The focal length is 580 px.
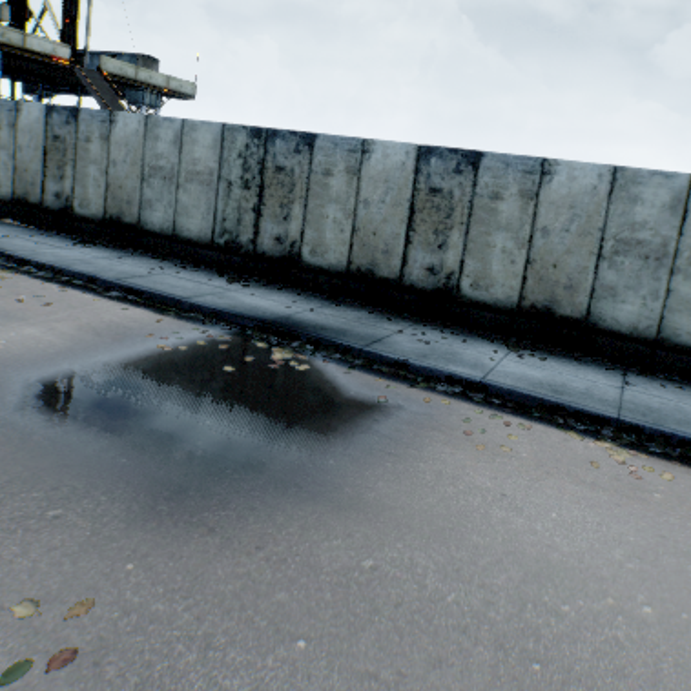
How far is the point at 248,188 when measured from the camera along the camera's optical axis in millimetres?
13175

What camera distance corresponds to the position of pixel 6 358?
24.8 ft

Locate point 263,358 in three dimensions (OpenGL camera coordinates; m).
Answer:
(-1.18, -0.13, -8.78)

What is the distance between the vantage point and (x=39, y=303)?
1005 centimetres

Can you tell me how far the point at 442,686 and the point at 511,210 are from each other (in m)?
8.66

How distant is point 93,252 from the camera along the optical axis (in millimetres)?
14090

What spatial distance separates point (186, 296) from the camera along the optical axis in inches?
434

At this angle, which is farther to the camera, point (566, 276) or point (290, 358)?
point (566, 276)

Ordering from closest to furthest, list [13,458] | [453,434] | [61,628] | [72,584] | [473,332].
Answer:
[61,628], [72,584], [13,458], [453,434], [473,332]

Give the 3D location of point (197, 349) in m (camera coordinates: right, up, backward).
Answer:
(-2.15, 0.01, -8.80)

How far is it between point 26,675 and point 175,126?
1283 cm

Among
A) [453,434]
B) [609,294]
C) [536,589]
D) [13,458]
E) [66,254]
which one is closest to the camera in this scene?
[536,589]

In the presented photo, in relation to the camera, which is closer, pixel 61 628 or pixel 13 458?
pixel 61 628

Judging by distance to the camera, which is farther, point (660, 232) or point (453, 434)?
point (660, 232)

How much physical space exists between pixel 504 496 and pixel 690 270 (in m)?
6.23

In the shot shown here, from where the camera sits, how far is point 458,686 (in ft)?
11.8

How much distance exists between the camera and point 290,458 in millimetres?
5951

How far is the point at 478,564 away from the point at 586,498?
1807mm

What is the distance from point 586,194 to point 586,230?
2.12 feet

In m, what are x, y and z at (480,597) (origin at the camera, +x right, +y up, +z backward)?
(0.97, -1.74, -4.34)

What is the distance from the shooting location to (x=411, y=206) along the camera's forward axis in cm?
1145

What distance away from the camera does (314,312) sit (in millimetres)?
11075

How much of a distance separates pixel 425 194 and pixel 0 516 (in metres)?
8.92
